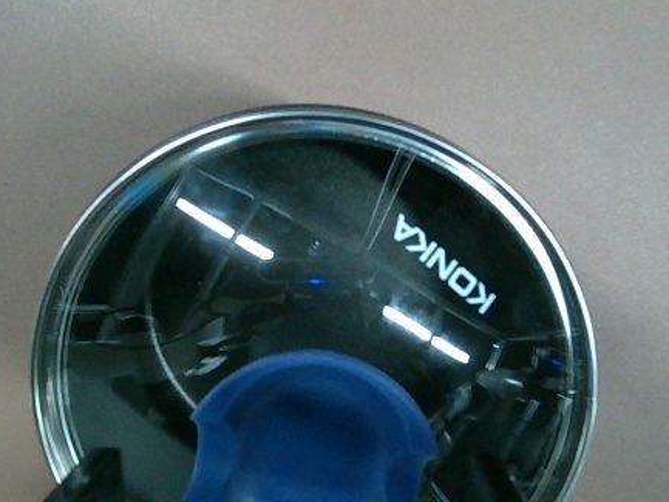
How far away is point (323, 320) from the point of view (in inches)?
7.99

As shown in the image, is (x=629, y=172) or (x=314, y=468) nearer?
(x=314, y=468)

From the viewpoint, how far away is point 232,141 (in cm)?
16.8

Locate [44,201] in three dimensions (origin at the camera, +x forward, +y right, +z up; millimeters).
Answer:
(253, -123, 21)

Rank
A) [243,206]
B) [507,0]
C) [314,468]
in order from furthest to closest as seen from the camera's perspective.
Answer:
[507,0] > [243,206] > [314,468]

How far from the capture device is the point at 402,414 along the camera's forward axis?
15.5cm

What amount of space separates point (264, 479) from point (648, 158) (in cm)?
20.3

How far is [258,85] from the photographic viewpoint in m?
0.244

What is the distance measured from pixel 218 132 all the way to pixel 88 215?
0.045 m

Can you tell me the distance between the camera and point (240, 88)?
24.4cm

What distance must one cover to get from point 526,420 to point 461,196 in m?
0.074

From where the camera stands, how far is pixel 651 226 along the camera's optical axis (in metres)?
0.254

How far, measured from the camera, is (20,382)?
267 millimetres

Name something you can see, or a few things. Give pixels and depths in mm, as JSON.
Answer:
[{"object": "blue knob", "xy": [306, 471], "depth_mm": 152}]

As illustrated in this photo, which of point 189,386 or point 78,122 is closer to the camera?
point 189,386

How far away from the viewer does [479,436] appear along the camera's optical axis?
0.634ft

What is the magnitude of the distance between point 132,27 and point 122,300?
117 mm

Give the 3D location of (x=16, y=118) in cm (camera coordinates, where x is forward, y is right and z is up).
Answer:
(24.7, -13.1, 5.5)
